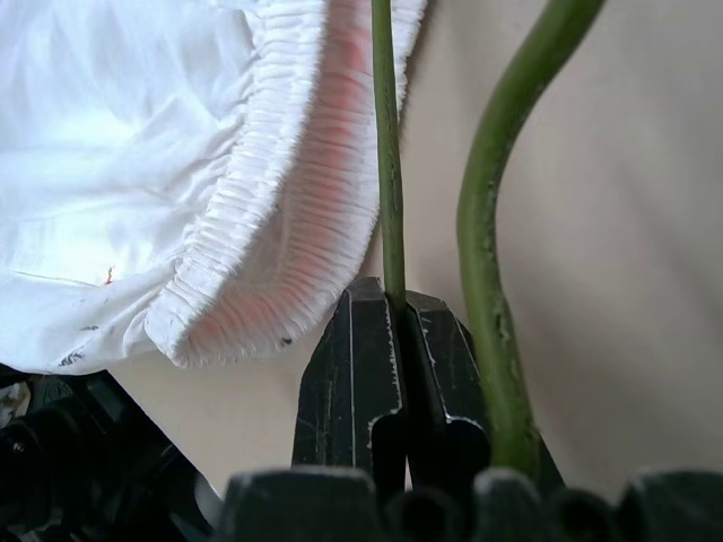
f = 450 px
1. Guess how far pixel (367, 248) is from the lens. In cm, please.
12.3 centimetres
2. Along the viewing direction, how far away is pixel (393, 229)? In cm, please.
9.0 centimetres
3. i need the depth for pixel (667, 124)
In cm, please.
9.4 centimetres
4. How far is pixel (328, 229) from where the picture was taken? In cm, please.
12.1 centimetres
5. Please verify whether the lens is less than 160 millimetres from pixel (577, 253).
Yes
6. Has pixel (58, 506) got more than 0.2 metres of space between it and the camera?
Yes
